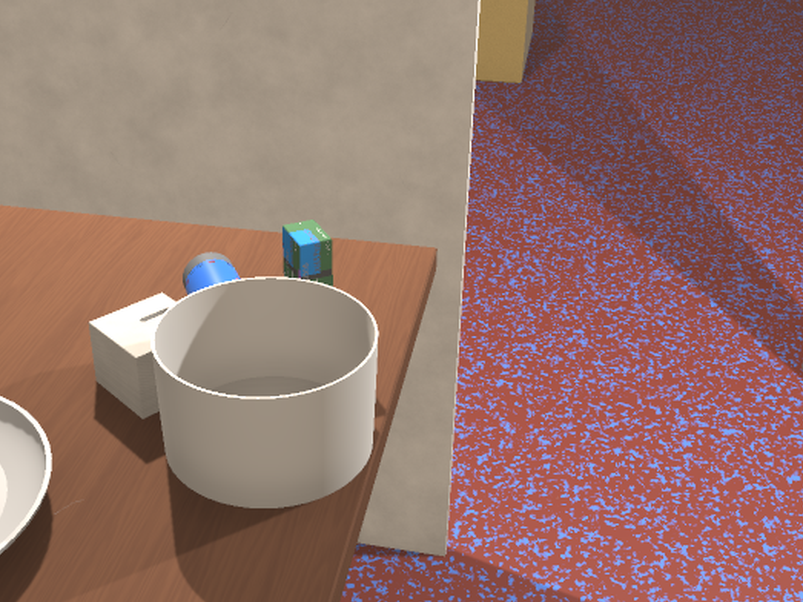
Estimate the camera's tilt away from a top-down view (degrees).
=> 59°.
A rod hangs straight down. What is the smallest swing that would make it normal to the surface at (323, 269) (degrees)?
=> 90°.
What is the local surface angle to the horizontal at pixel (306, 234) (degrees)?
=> 0°.
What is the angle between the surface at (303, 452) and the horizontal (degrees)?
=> 88°.
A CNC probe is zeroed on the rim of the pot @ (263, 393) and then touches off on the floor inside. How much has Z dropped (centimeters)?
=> 9.7 centimeters.
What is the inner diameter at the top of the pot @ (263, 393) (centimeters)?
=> 16.9 centimeters.
